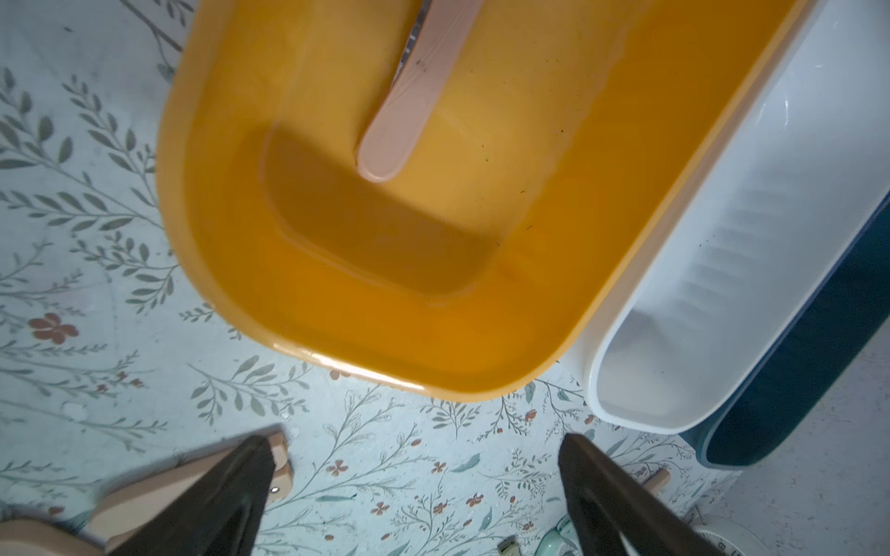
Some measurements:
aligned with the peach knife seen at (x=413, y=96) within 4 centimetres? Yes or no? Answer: No
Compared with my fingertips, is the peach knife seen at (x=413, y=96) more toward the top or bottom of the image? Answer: Top
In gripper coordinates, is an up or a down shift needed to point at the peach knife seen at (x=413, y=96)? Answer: Up
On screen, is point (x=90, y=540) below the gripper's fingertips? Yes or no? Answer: Yes
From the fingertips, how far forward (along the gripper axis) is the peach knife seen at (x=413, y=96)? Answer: Roughly 8.8 centimetres
